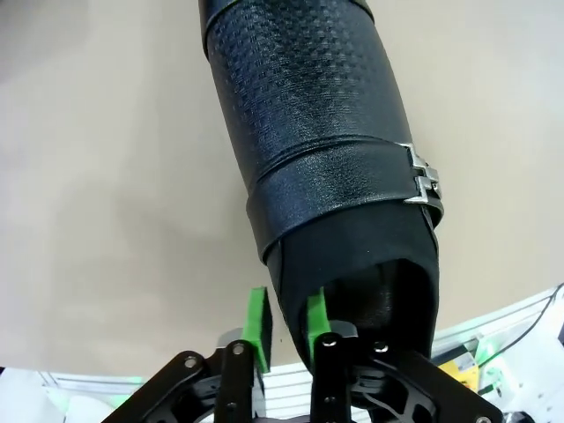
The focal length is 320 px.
Estimate depth: the surface at (389, 211).
Maybe 0.101 m.

Let me know the depth of the surface at (466, 68).
Roughly 0.162 m from the viewpoint.

which is nearer, the surface at (163, 270) or the surface at (501, 339)
The surface at (163, 270), I think.

